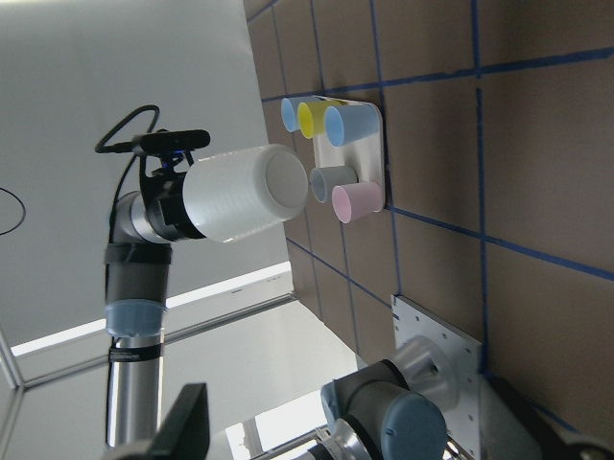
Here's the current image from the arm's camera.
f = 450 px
What is the depth value of the point at <550, 329>? Use a full sentence. The camera depth at the point at <550, 329> is 59.5 centimetres.
Which sits closer to the camera, the point at <35, 103> or the point at <513, 444>, in this frame? Use a full sentence. Between the point at <35, 103> and the point at <513, 444>, the one that comes first in depth is the point at <513, 444>.
The point at <469, 365> vs the point at <114, 43>: is the first one nearer the camera? yep
Depth reading at the point at <102, 44>? Use a full sentence. The depth of the point at <102, 44> is 167.1 centimetres.
Can you measure the point at <102, 44> to the point at <469, 365>? Use a full sentence. In the real scene, the point at <102, 44> and the point at <469, 365> are separated by 167.2 centimetres, point to point.
Depth reading at the point at <391, 145>? Use a full sentence. Seen from the camera, the point at <391, 145> lies at a depth of 82.3 centimetres.
Distance, the point at <114, 43> to the point at <391, 145>? Use a full sentence. The point at <114, 43> and the point at <391, 145> are 135.8 centimetres apart.
Please determine how far apart the point at <550, 329> and the point at <513, 444> are. Use a full sentence. The vector from the point at <550, 329> to the point at <513, 444> has a length of 54.8 centimetres.
